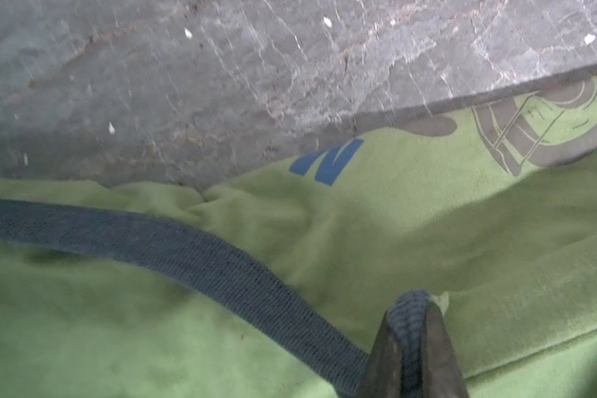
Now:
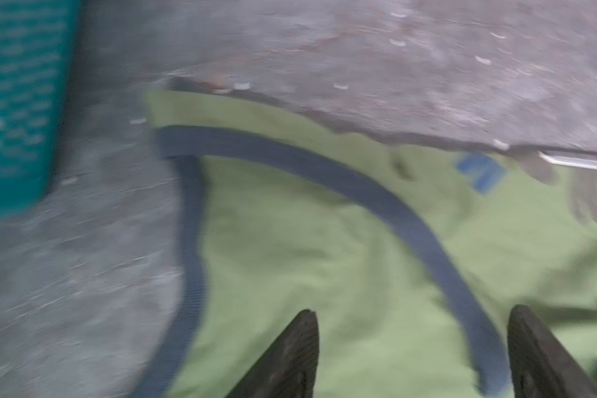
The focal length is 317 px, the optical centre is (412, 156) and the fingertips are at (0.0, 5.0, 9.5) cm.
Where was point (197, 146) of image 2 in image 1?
out of view
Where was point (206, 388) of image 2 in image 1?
out of view
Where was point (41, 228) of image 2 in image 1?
out of view
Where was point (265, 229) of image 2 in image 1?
[33, 388]
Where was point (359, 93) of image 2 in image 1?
[141, 131]
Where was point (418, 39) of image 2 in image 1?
[216, 17]
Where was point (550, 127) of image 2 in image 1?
[442, 92]
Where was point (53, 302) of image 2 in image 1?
out of view
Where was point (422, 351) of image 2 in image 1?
out of view
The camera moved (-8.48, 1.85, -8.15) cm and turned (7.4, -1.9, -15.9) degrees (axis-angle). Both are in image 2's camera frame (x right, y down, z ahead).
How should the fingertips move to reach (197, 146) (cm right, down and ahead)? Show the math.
In image 1: out of view, so can't triangulate
Depth ≈ 22.6 cm
Right of the camera = (x - centre x) * depth / focal length = (197 - 412) * 22.6 / 317 = -15.3 cm
Down from the camera = (y - centre y) * depth / focal length = (146 - 156) * 22.6 / 317 = -0.7 cm
From the fingertips = (right, down, depth) - fingertips = (-15.3, -0.7, 22.6) - (0.0, 5.0, 9.5) = (-15.3, -5.7, 13.1) cm
Between the fingers? no
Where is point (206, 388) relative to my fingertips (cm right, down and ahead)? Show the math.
In image 1: out of view, so can't triangulate
Depth ≈ 19.3 cm
Right of the camera ≈ -12.6 cm
Down from the camera ≈ 13.3 cm
From the fingertips = (right, down, depth) - fingertips = (-12.6, 13.3, 19.3) - (0.0, 5.0, 9.5) = (-12.6, 8.3, 9.8) cm
Between the fingers? no
